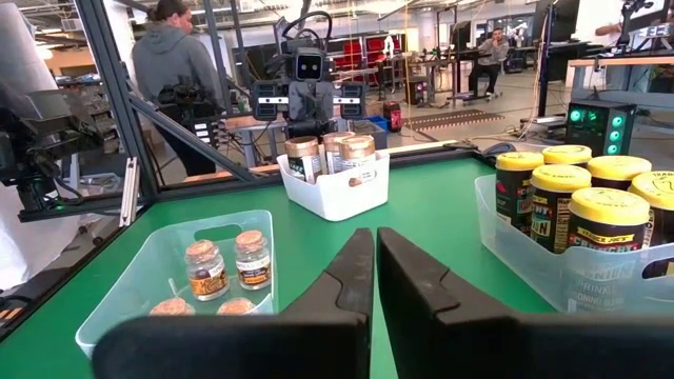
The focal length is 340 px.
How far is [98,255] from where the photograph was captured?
1.756 feet

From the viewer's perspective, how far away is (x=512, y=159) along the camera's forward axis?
38.4 centimetres

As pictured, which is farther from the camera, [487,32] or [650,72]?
[487,32]

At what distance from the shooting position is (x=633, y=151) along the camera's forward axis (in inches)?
124.28

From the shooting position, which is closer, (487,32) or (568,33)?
(568,33)

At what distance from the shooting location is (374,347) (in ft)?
0.997

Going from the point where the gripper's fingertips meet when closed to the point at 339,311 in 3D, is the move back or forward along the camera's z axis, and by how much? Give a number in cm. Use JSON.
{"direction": "back", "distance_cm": 5.1}

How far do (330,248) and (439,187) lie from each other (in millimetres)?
270

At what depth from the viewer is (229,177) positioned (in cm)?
79.0

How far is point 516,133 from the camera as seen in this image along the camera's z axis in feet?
13.606

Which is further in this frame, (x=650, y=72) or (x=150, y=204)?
(x=650, y=72)

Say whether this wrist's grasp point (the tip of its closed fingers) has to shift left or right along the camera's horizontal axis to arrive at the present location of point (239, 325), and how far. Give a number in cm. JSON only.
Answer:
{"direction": "left", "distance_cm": 2.1}

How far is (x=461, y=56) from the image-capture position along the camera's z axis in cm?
509.9

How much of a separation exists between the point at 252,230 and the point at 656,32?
4315 millimetres

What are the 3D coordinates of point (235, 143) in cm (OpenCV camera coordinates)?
(-66.2, -29.0, 220.2)

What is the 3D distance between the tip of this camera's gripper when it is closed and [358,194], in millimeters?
446

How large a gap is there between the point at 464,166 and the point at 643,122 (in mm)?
3961

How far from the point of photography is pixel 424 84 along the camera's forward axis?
17.621ft

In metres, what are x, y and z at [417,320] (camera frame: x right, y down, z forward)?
(0.016, 0.026, 0.067)

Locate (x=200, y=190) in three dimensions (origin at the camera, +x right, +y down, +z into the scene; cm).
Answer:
(-30.5, 0.3, 75.7)

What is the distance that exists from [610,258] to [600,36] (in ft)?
15.407

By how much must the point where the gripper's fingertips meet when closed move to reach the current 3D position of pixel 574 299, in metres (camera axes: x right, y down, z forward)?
(0.190, 0.076, 0.178)

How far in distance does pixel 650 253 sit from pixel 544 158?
0.508 ft

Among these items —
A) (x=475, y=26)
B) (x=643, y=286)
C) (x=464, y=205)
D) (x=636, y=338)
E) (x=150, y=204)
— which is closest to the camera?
(x=636, y=338)

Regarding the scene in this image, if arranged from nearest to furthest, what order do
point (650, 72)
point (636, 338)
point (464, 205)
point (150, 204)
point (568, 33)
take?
point (636, 338)
point (464, 205)
point (150, 204)
point (650, 72)
point (568, 33)

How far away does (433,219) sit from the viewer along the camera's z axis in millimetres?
518

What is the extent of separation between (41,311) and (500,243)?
554 millimetres
